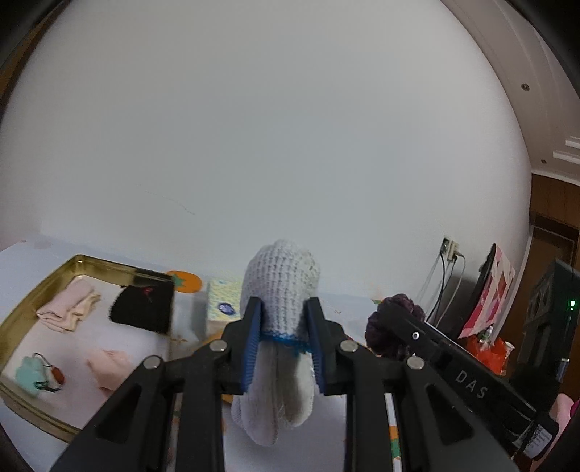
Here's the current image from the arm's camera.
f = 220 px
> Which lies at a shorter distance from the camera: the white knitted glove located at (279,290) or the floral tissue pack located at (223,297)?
The white knitted glove.
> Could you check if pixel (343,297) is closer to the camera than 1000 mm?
Yes.
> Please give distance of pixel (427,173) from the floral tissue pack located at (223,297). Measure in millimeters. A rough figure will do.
~718 mm.
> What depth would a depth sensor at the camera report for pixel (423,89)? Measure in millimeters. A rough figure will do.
~490 mm.
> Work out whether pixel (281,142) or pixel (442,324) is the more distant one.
Pixel (442,324).
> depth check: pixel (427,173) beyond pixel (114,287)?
Yes.
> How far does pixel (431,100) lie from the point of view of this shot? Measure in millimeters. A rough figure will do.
~514 mm.
